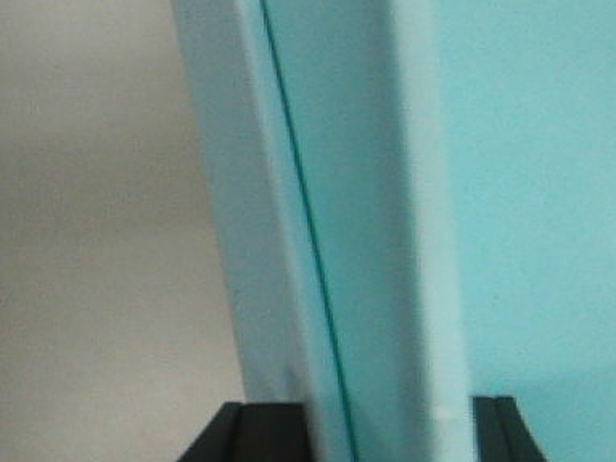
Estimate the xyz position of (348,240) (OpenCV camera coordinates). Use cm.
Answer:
(0.4, 0.1, 8.7)

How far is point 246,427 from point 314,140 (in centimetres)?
3.5

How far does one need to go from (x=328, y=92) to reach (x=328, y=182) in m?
0.010

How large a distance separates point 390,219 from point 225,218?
0.106 m

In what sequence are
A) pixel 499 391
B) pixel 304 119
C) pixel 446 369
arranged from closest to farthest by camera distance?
1. pixel 446 369
2. pixel 304 119
3. pixel 499 391

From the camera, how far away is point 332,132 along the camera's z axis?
0.286 ft

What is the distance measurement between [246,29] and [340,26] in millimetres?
26

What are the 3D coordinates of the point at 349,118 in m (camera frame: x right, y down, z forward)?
(0.004, -0.012, 0.081)

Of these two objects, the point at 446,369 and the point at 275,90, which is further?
the point at 275,90

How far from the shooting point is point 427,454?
72mm

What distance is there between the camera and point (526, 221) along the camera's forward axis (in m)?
0.176

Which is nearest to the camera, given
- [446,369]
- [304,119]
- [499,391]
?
[446,369]

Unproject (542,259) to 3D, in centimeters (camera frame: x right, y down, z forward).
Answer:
(5.4, 0.7, 17.9)

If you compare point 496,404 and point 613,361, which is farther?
point 613,361

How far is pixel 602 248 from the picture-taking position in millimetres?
181

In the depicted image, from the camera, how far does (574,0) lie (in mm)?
180

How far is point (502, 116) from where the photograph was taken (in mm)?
174

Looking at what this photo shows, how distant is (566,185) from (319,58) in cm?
11.2

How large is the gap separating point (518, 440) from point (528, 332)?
0.090m

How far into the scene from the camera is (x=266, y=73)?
0.101 m

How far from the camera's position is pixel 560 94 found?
0.184 meters

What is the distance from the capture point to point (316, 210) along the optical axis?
9.5 cm

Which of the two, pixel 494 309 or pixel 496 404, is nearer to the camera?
pixel 496 404
